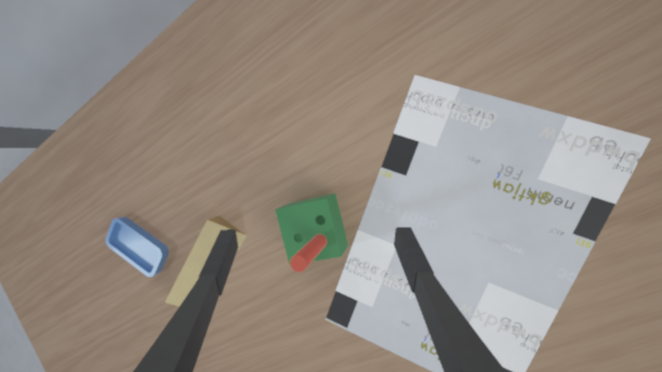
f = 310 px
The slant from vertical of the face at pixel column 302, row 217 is 90 deg.
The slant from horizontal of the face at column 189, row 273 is 29 deg.
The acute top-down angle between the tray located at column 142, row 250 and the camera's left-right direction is 29 deg.
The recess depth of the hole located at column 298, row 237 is 0.4 centimeters.
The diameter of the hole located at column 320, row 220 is 1.1 centimeters.
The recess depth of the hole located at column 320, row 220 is 0.5 centimeters.
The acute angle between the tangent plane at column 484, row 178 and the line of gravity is 90 deg.
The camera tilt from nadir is 15 deg.
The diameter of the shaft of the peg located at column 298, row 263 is 1.5 centimeters.
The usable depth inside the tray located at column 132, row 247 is 0.8 centimeters.
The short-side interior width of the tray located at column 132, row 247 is 3.7 centimeters.
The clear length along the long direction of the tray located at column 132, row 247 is 8.3 centimeters.
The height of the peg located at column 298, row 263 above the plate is 6.8 centimeters.
